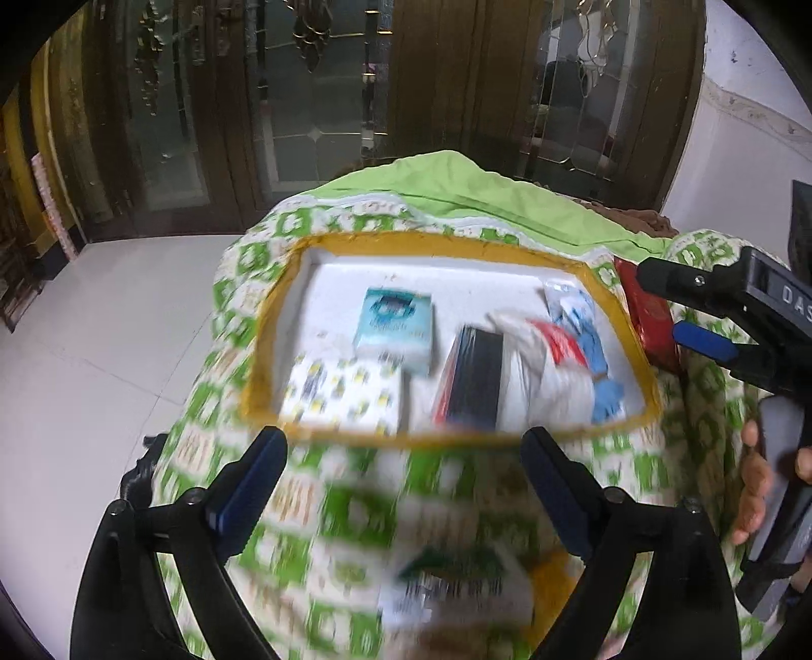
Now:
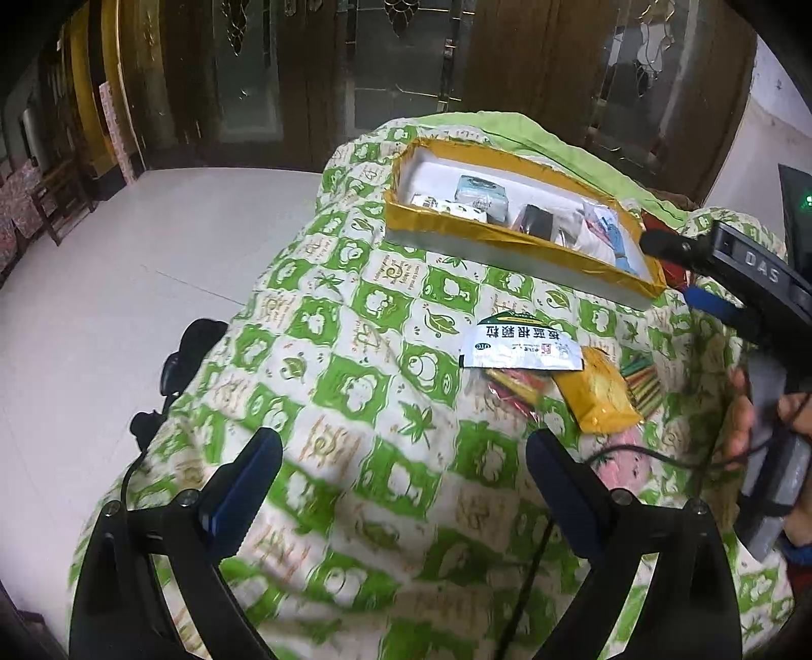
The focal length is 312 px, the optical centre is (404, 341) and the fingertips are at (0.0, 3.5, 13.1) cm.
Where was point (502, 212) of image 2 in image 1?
[424, 363]
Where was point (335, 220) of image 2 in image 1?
[211, 400]
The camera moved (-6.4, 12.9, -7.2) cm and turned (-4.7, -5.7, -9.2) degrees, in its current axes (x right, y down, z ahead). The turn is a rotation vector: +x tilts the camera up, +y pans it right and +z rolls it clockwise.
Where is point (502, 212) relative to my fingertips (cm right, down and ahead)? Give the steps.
Same point in image 1: (424, 363)
Lens distortion: too large to triangulate
Estimated depth ≈ 28.0 cm
Right of the camera ≈ 9.7 cm
Down from the camera ≈ -12.8 cm
Offset = (right, down, depth) - fingertips = (9.7, -12.8, 28.0) - (0.0, 3.5, 13.1) = (9.7, -16.3, 14.9) cm
Would closing now pinch that exact spot? no
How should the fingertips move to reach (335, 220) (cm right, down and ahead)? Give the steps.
Same point in image 1: (211, 400)
Lens distortion: too large to triangulate
Estimated depth ≈ 30.0 cm
Right of the camera ≈ -7.1 cm
Down from the camera ≈ -12.5 cm
Offset = (right, down, depth) - fingertips = (-7.1, -12.5, 30.0) - (0.0, 3.5, 13.1) = (-7.1, -16.0, 16.9) cm
Would closing now pinch that exact spot? no
